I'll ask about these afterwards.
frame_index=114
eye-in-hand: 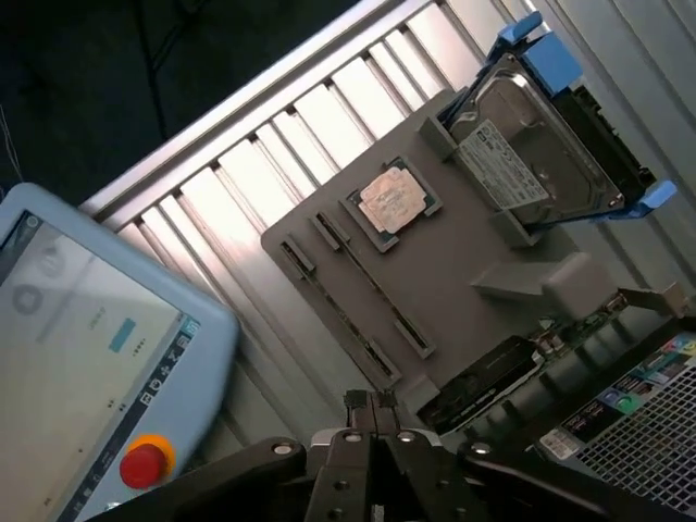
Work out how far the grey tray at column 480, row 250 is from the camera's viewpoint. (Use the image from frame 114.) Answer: approximately 14.1 inches
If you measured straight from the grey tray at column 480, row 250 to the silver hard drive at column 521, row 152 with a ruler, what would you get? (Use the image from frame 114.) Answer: approximately 4.6 inches
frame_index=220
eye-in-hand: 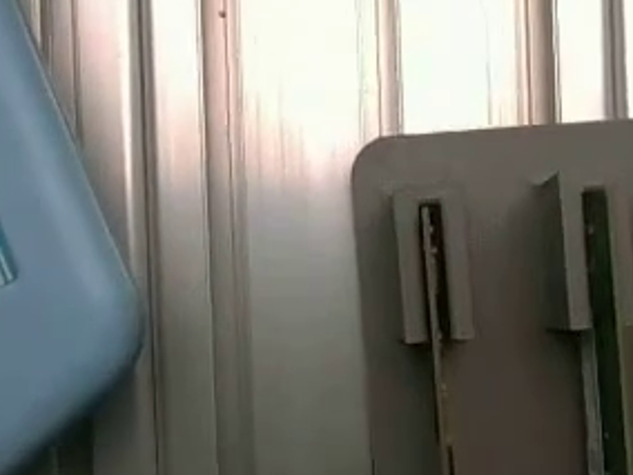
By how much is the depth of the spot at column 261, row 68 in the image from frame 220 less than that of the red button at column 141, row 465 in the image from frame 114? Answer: 2.9 inches
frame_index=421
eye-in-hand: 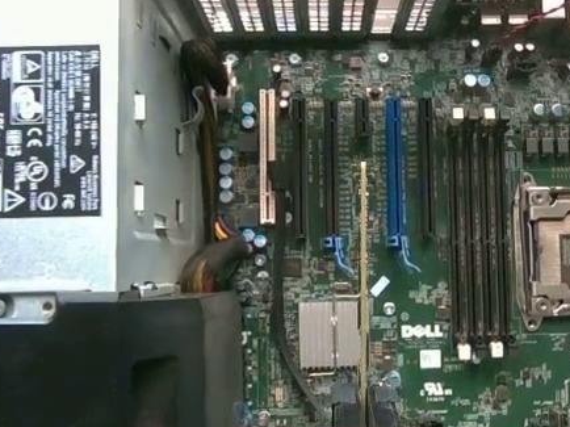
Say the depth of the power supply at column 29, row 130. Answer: approximately 8.0 inches
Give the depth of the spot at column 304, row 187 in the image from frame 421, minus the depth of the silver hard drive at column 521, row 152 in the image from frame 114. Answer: 3.0 inches
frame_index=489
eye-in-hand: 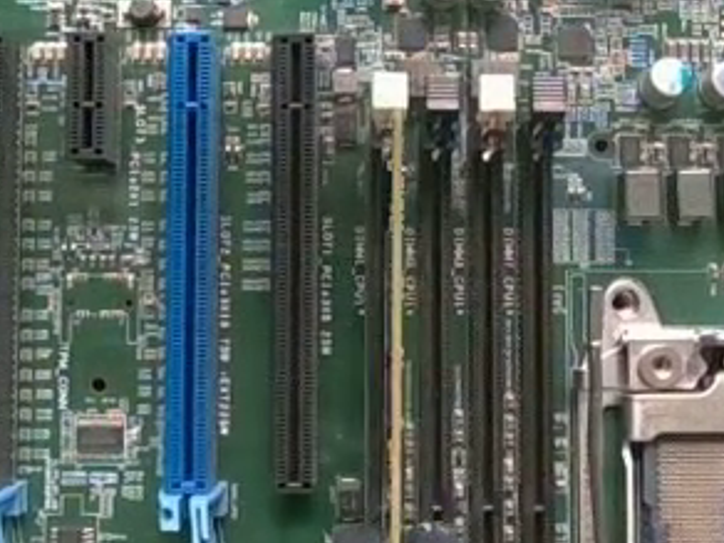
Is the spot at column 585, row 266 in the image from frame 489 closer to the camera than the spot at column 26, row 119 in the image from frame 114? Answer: yes
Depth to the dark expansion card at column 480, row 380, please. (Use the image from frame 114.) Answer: approximately 11.9 inches
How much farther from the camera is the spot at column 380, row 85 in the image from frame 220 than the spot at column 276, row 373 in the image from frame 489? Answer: 1.3 inches
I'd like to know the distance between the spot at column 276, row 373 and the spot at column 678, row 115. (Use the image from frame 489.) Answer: approximately 3.9 inches
